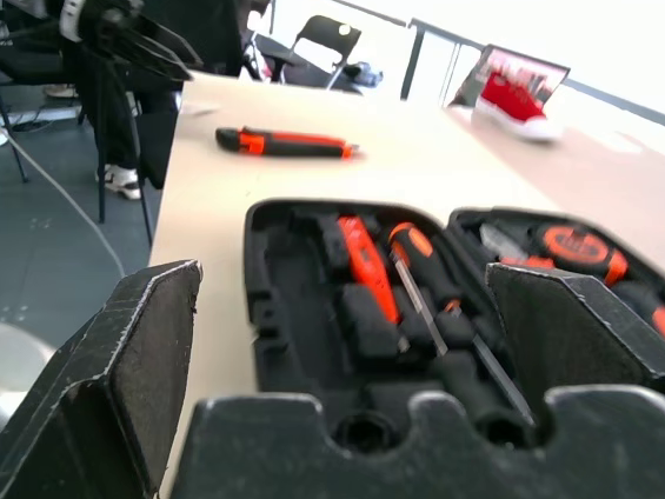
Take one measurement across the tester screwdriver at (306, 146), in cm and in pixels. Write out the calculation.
True span ≈ 14.7 cm
Edges: (216, 137), (355, 152)
Span in pixels = √((355 - 216)² + (152 - 137)²) = 140 px
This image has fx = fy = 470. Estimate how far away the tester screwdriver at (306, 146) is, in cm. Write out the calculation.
Distance from the camera = focal length × true span / span in pixels = 470 × 14.7 / 140 = 49.4 cm
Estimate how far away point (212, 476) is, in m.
0.04
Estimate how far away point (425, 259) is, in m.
0.30
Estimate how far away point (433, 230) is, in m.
0.33
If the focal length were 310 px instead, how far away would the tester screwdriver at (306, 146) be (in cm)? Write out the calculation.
Distance from the camera = focal length × true span / span in pixels = 310 × 14.7 / 140 = 32.5 cm
